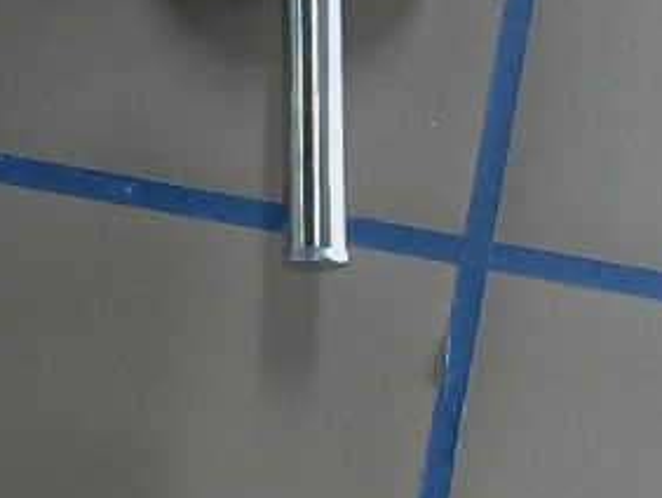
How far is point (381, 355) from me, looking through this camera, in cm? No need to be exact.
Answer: Estimated at 37 centimetres.
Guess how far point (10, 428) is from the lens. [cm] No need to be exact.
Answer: About 36 centimetres.
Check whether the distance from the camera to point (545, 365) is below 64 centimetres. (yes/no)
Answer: yes
